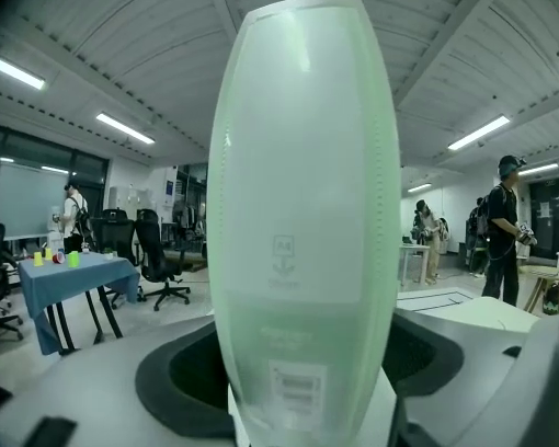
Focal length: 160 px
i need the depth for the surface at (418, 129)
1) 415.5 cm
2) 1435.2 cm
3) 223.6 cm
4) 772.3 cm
3
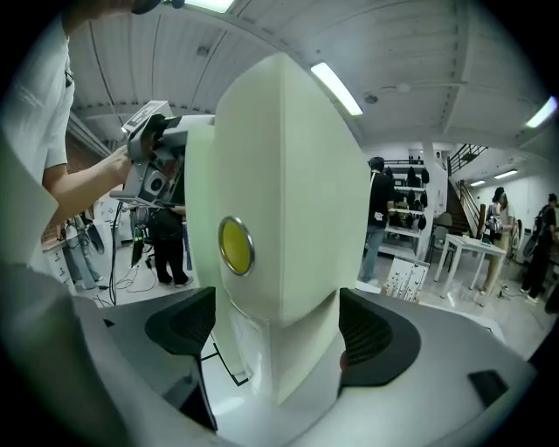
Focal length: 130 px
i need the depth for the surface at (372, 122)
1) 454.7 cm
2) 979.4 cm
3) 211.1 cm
3
